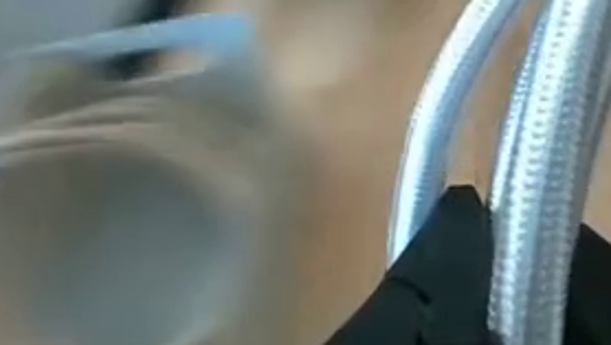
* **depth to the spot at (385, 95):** 368 millimetres
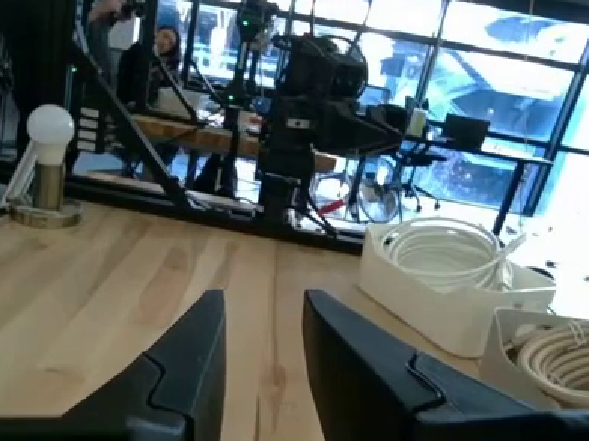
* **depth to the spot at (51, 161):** 622 millimetres
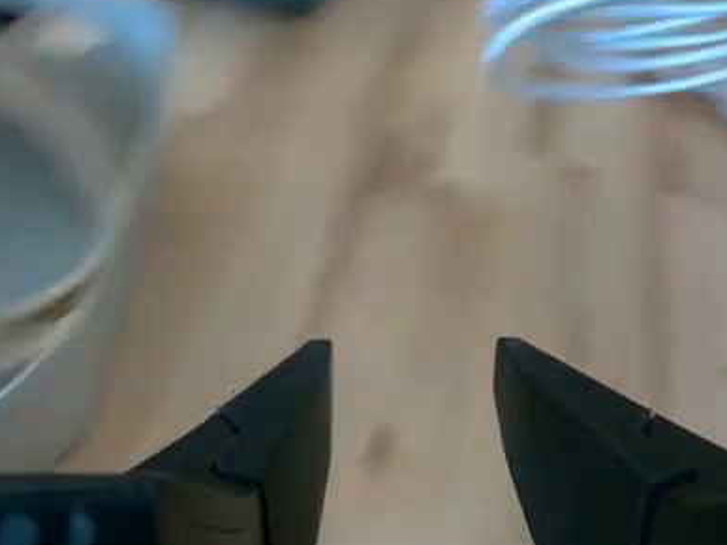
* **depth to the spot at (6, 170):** 294 millimetres
